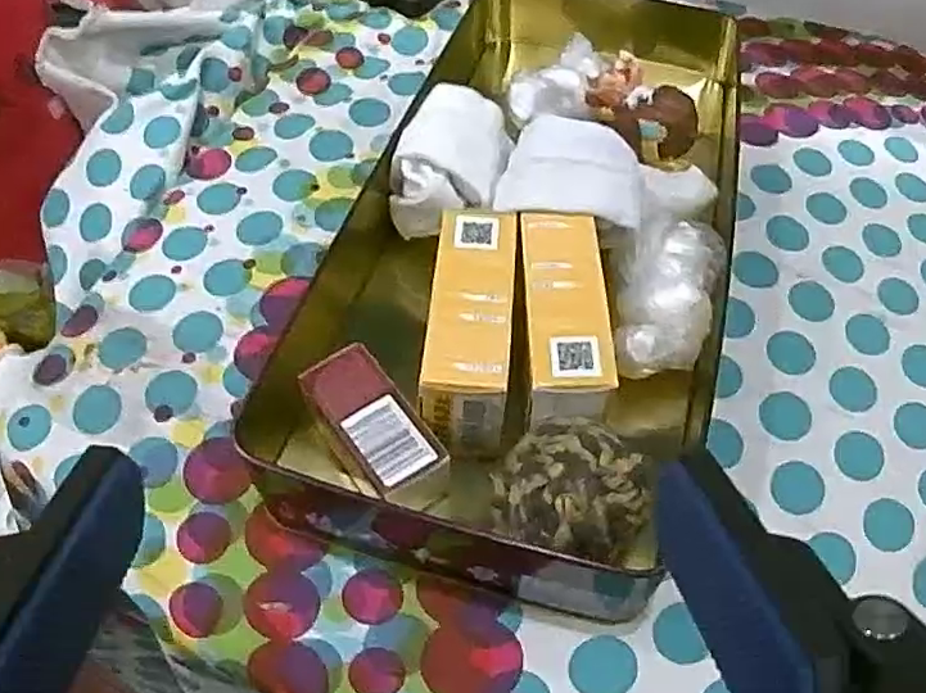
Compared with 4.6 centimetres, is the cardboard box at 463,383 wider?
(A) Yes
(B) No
B

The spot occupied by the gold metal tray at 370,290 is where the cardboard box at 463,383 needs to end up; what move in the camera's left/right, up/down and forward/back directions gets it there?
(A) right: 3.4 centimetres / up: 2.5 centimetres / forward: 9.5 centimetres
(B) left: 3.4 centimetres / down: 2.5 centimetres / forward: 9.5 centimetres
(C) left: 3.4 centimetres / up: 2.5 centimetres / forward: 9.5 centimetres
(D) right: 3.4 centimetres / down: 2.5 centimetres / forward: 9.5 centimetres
C

